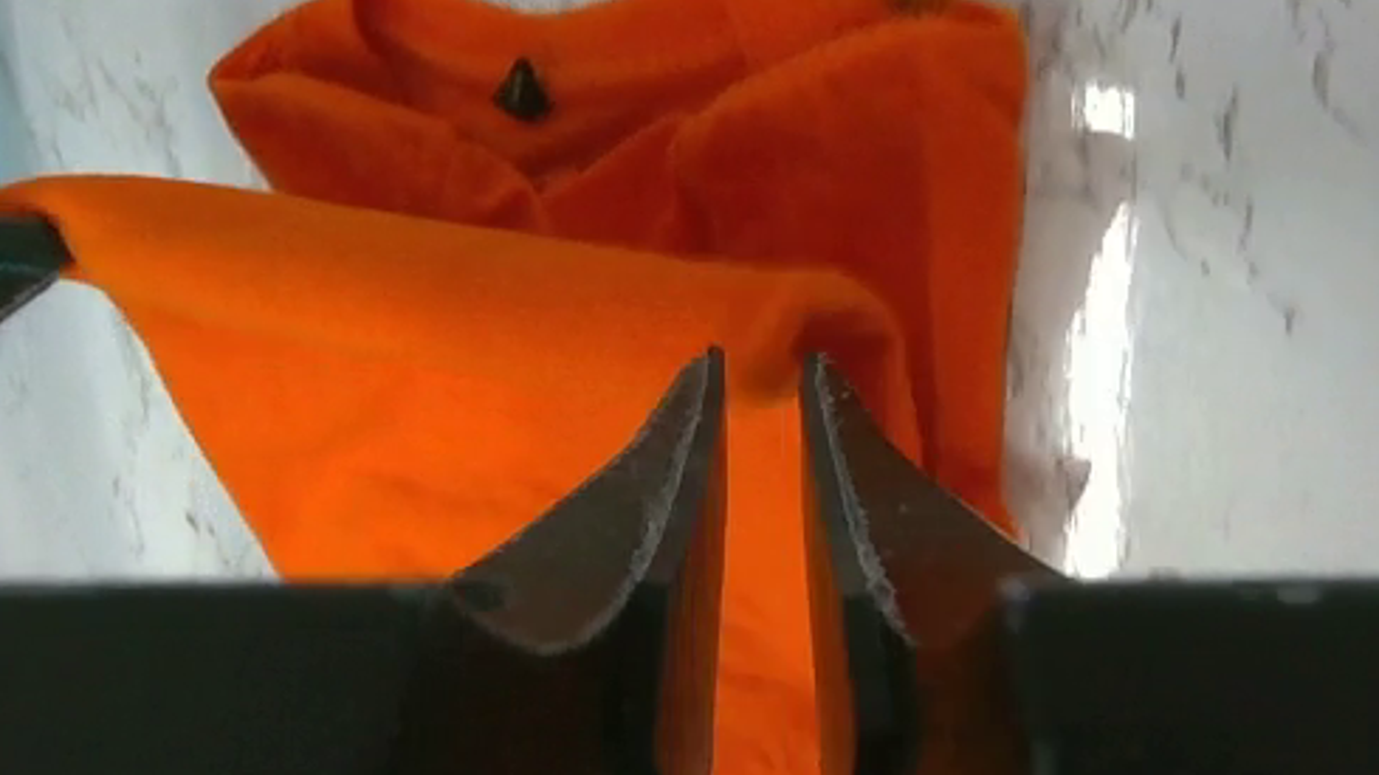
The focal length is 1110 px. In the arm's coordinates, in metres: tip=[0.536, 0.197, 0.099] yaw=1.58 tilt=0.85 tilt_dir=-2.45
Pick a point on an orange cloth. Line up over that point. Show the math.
Orange cloth: at (407, 342)
Going straight down, the gripper lands at: (984, 270)
Error right in the picture ~ -0.096 m
Error up in the picture ~ -0.017 m
Picture right, in the arm's axes = (cos(yaw), sin(yaw)) = (cos(1.58), sin(1.58)) = (-0.009, 1.000)
Picture up, in the arm's axes = (-sin(yaw), cos(yaw)) = (-1.000, -0.009)
Move = error right * picture right + error up * picture up = -0.096 * (-0.009, 1.000) + (-0.017) * (-1.000, -0.009) = (0.018, -0.096) m
Goal = tip + move = (0.536, 0.197) + (0.018, -0.096) = (0.554, 0.101) m
Distance to move = sqrt(0.018**2 + (-0.096)**2) = 0.098 m
Lined up before the move (within 0.02 m)? 0.098 >= 0.02, so no
